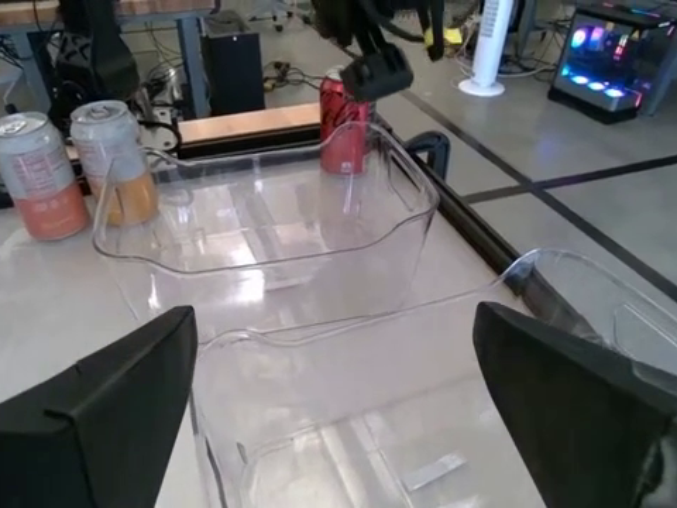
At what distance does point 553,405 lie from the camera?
8.4 cm

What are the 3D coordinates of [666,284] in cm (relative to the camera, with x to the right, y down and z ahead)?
(114.9, 10.7, 171.8)

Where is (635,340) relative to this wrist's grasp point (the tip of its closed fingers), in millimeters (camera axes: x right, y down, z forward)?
(169, 32, 169)

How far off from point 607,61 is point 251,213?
2983 millimetres

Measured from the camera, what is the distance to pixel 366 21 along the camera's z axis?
419 millimetres

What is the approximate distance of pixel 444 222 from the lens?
52.0cm

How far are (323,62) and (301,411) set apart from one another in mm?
3312

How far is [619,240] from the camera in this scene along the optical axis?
75.11 inches

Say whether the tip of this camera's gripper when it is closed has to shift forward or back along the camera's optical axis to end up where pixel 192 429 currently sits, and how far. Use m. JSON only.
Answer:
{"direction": "forward", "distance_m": 0.203}

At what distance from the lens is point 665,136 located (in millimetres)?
2653

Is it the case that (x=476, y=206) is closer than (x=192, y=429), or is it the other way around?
(x=192, y=429)

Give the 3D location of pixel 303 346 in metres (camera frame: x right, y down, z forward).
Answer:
(-0.029, 0.075, 0.376)

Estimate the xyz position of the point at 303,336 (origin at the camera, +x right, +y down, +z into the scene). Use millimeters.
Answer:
(-30, 69, 384)

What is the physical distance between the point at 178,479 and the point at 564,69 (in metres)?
3.337

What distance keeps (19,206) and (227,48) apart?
1.884 metres

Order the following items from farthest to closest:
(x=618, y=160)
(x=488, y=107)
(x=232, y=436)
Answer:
(x=488, y=107) → (x=618, y=160) → (x=232, y=436)

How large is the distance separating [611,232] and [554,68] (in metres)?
1.868

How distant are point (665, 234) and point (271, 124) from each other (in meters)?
1.875

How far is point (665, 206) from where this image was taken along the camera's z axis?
211.1cm

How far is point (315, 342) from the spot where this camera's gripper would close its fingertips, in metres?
0.277

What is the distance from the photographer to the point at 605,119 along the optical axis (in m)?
2.791

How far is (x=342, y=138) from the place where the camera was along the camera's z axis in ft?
1.818

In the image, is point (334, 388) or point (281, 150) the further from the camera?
point (281, 150)

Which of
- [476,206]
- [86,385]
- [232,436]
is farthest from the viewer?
[476,206]

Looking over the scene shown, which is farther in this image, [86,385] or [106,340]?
[106,340]

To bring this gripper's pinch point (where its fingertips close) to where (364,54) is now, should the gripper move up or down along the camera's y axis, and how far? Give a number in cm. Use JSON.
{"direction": "up", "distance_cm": 20.0}

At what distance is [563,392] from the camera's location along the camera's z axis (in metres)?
0.081
